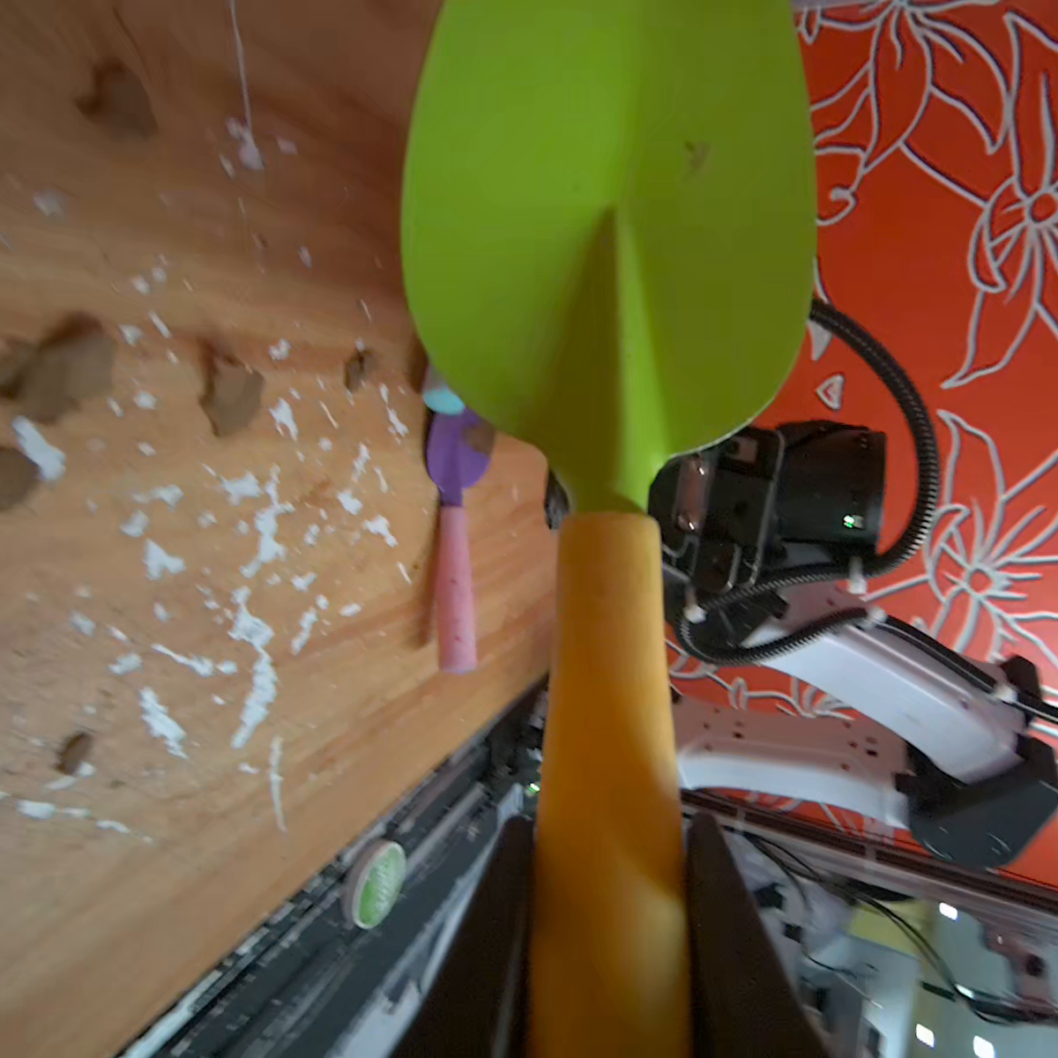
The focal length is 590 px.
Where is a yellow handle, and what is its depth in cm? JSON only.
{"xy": [611, 945], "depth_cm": 6.8}
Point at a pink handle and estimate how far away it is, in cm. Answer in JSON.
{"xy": [458, 637], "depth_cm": 38.8}
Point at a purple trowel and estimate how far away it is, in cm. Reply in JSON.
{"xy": [458, 438], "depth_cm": 41.2}
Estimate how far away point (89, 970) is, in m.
0.227
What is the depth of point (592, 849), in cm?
7.4
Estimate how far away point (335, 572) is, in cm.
32.4
